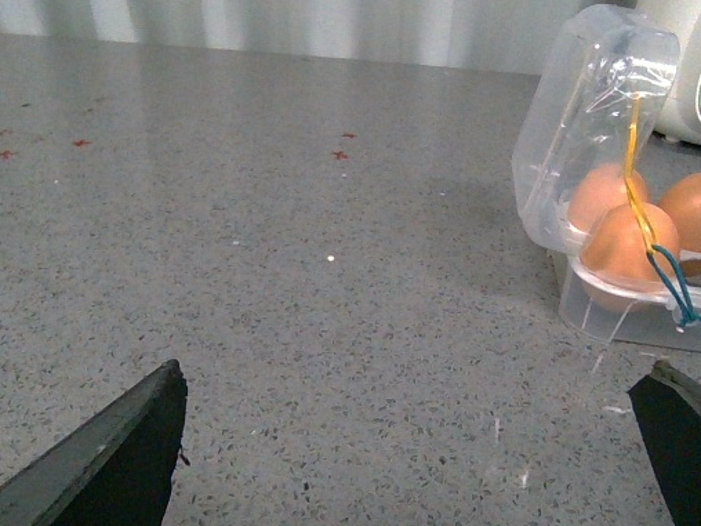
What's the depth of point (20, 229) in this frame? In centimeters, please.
Around 33.3 cm.
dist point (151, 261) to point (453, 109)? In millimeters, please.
Around 383 mm.
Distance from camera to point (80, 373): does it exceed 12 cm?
Yes.
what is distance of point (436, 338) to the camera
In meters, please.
Around 0.263 m.
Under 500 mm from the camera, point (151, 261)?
Yes.
